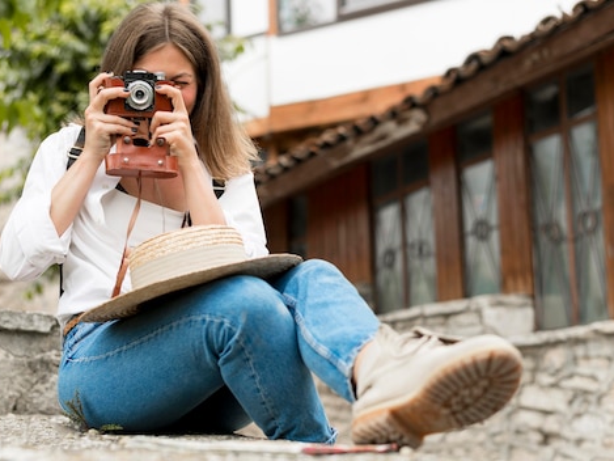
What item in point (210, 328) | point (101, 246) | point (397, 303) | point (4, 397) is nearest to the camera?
point (210, 328)

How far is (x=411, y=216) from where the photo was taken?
842 centimetres

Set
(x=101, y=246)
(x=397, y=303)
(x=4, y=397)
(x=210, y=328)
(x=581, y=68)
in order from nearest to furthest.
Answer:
(x=210, y=328) → (x=101, y=246) → (x=4, y=397) → (x=581, y=68) → (x=397, y=303)

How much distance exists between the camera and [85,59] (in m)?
9.27

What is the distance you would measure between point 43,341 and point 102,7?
20.0 feet

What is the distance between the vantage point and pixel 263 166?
917 cm

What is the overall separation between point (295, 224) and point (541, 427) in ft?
12.9

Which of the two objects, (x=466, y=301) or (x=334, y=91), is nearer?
(x=466, y=301)

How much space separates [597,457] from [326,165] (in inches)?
129

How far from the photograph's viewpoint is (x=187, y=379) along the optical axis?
2.27 metres

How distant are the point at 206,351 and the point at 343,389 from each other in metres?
0.35

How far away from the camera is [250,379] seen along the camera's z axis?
7.23ft

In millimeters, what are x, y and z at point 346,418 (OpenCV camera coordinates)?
(306, 1466, 7926)

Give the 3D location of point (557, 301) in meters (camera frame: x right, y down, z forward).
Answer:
(1.73, 0.49, 7.06)

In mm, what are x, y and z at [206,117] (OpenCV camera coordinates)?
(-282, -317, 2836)

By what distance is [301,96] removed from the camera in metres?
10.1

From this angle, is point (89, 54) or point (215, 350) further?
point (89, 54)

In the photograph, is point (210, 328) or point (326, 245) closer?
point (210, 328)

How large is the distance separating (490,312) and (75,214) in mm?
5076

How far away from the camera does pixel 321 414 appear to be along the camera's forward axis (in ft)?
7.73

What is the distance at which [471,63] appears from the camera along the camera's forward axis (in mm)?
6916

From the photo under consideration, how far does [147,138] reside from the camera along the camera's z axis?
8.33 feet

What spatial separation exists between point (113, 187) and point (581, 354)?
14.5ft
